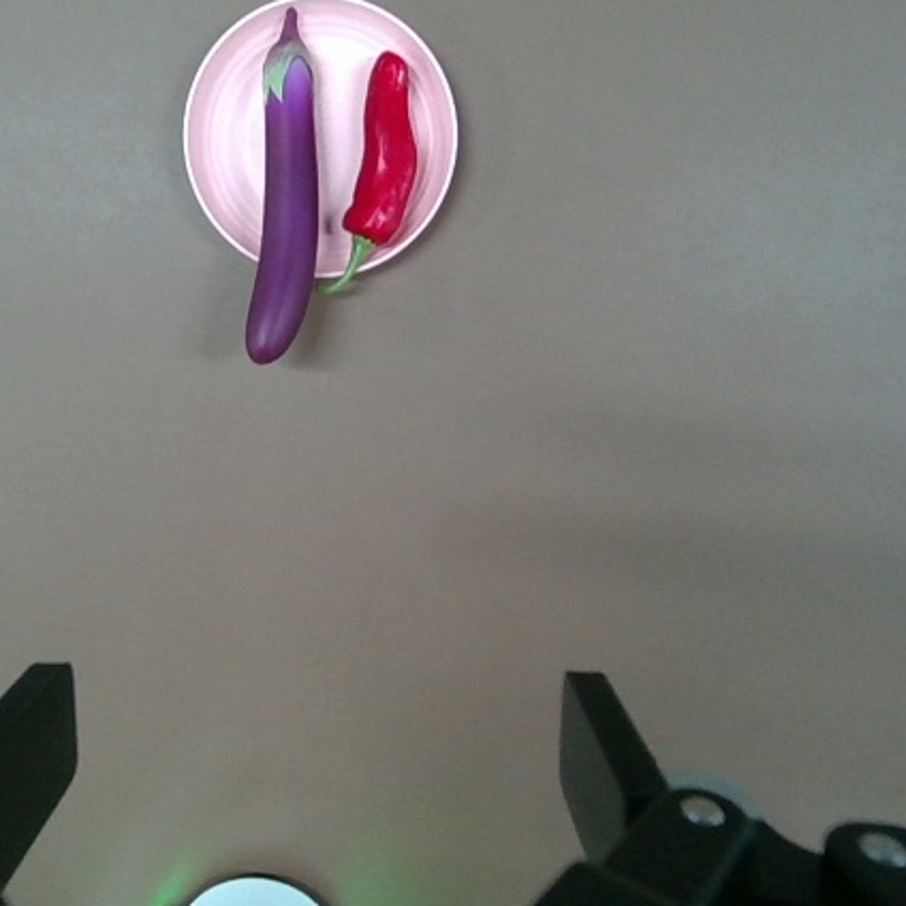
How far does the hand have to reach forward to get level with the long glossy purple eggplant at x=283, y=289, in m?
0.420 metres forward.

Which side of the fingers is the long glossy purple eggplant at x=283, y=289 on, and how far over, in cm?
About 5.2 centimetres left.

